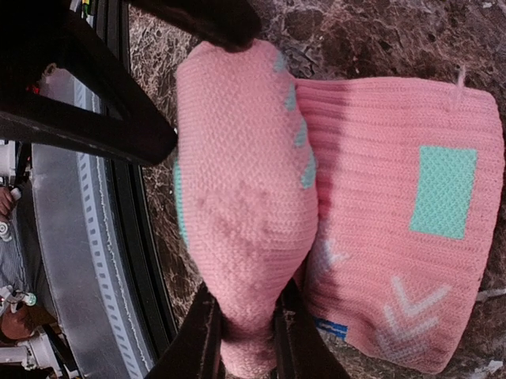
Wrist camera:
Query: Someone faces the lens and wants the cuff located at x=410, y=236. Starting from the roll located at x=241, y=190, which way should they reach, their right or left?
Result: left
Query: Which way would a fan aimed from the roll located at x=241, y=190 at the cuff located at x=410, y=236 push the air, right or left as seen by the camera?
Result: right
